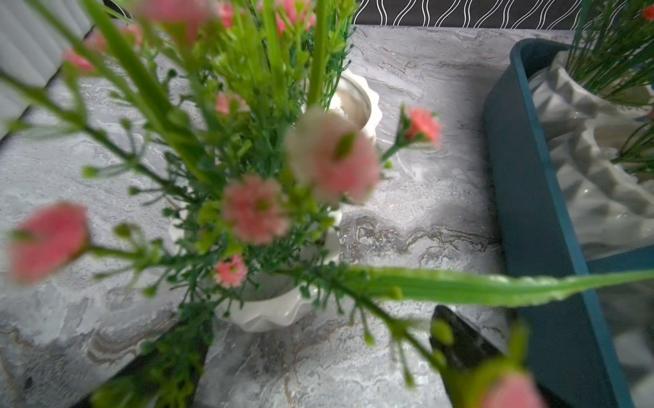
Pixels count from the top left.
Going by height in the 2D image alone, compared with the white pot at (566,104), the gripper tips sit lower.
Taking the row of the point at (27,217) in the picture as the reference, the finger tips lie below it.
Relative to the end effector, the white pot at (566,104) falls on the right.
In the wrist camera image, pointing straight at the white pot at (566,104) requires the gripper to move up.
